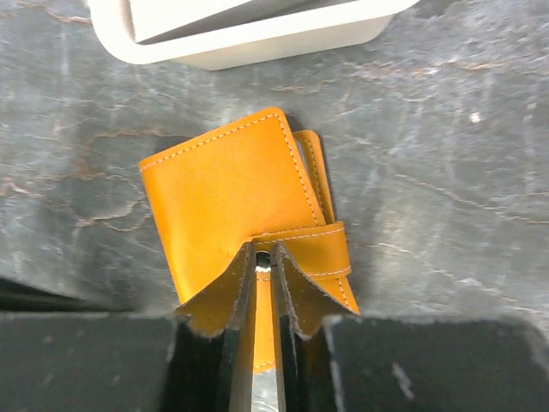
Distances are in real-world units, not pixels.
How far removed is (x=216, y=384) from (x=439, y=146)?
132 millimetres

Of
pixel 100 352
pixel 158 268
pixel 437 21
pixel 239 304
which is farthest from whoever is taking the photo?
pixel 158 268

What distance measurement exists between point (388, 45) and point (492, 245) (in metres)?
0.093

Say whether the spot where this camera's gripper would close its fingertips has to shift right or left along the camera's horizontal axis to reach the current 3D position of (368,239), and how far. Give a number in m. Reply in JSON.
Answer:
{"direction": "right", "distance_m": 0.045}

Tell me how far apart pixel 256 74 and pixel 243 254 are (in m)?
0.082

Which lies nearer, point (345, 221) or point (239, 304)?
point (239, 304)

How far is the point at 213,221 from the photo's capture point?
0.515ft

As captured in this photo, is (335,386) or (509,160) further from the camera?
(509,160)

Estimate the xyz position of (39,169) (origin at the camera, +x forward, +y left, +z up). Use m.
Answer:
(0.189, 0.122, 0.019)

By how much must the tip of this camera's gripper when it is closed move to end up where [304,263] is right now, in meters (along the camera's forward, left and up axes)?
(0.005, -0.017, -0.007)

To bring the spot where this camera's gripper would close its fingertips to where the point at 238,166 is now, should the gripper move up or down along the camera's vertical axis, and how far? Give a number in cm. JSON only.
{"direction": "up", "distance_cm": 3.4}

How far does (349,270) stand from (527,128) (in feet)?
0.293

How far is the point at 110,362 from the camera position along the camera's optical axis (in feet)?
0.103

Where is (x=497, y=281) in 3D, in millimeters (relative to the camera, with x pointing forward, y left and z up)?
(155, -93, -32)

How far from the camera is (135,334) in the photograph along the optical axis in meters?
0.034

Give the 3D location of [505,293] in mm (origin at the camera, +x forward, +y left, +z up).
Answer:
(155, -96, -36)

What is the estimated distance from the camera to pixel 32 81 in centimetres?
18.3

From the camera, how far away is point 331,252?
0.153 metres

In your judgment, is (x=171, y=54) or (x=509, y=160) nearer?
(x=171, y=54)

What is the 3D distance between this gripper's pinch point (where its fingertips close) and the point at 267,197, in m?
0.021

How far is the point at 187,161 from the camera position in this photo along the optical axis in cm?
15.5

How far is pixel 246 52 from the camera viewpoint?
13.9 centimetres

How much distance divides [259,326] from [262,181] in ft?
0.206

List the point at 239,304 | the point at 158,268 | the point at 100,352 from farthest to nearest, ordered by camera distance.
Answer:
the point at 158,268
the point at 239,304
the point at 100,352

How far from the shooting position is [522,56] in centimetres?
14.3

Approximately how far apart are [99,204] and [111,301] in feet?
0.167

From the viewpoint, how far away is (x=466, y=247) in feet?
0.511
